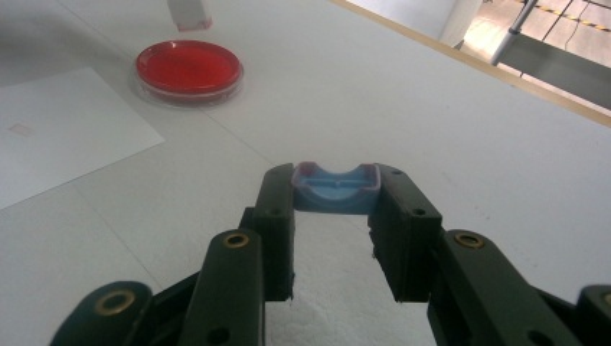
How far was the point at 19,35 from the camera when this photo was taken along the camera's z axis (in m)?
0.249

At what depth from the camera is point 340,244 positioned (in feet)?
0.546

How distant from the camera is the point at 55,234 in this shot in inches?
5.62

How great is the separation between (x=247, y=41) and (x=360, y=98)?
0.132 meters

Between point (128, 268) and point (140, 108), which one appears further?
point (140, 108)

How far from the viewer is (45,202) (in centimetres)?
15.3

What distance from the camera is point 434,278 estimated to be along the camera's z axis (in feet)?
0.222

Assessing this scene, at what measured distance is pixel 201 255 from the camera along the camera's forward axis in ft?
0.485

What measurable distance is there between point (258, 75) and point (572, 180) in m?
0.267

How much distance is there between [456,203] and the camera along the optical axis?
20.3cm

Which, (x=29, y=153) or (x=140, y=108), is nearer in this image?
(x=29, y=153)

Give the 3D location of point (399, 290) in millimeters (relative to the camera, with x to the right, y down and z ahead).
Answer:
(21, 26, 70)

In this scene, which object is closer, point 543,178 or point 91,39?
point 543,178

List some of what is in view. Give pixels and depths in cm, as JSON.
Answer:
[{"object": "dish", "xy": [188, 68], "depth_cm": 23.7}]

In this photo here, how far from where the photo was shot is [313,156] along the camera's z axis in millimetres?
210

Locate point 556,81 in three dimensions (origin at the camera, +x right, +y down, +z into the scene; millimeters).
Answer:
(1114, -403, 1374)

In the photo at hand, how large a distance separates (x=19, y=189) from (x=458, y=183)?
0.257 metres

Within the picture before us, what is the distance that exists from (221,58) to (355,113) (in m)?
0.118
